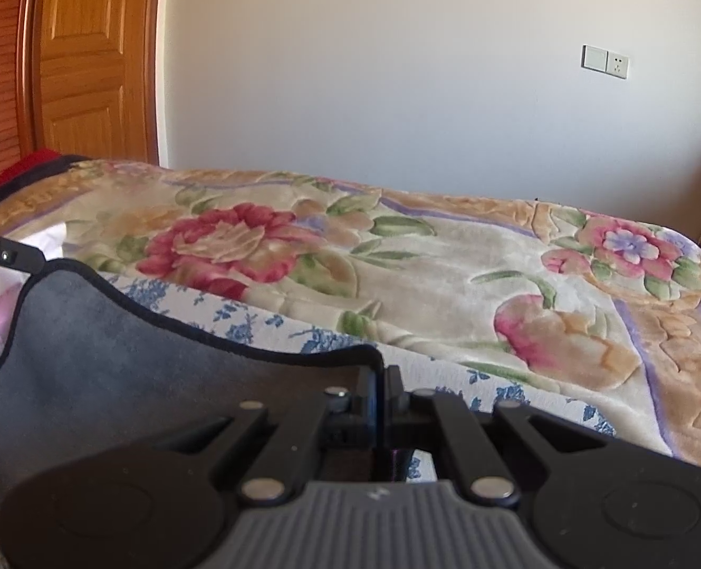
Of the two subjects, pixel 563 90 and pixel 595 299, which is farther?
pixel 563 90

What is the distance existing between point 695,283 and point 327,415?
24.42 inches

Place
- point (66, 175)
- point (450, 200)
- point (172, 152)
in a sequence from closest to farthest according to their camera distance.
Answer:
point (450, 200), point (66, 175), point (172, 152)

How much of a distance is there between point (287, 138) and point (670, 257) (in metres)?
1.383

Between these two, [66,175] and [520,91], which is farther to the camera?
[520,91]

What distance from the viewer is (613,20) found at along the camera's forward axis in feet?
2.764

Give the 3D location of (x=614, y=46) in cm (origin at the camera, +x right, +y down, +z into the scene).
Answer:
(85.2, -79.4, 88.5)

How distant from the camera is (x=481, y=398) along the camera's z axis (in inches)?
10.10

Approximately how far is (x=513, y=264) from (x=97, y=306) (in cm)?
45.5

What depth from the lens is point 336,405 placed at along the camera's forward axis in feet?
0.311

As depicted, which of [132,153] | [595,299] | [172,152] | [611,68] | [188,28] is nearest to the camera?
[595,299]

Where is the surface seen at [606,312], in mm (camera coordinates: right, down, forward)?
(298, 34, 385)

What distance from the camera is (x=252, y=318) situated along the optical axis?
1.085 feet

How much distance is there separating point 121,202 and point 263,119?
3.187ft

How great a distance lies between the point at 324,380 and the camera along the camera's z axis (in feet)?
0.518

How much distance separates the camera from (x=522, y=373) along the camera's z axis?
0.961 feet

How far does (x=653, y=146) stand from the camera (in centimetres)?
97.8

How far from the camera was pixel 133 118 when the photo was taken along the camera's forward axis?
147.4 centimetres

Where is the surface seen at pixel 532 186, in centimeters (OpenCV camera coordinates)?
(63.1, -34.5, 122.9)

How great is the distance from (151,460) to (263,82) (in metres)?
1.612

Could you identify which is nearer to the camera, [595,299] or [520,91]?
[595,299]

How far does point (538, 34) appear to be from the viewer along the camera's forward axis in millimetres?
977

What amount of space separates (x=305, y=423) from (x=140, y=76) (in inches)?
75.67
